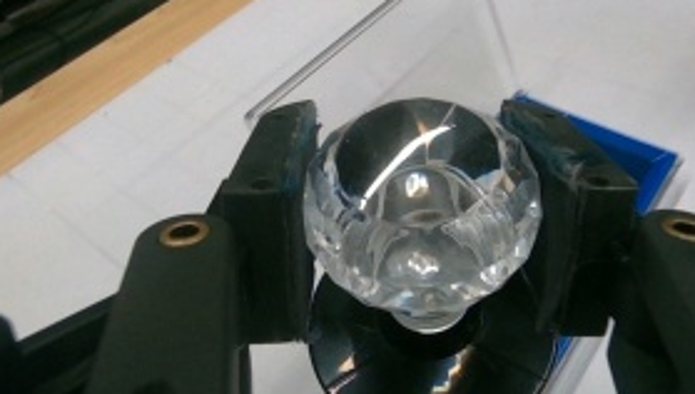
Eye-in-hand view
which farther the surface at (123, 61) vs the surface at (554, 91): The surface at (123, 61).
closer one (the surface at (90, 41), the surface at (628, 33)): The surface at (628, 33).
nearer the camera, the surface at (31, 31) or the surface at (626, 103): The surface at (626, 103).
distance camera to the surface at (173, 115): 33.4 centimeters.
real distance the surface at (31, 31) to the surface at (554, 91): 188.7 centimeters.
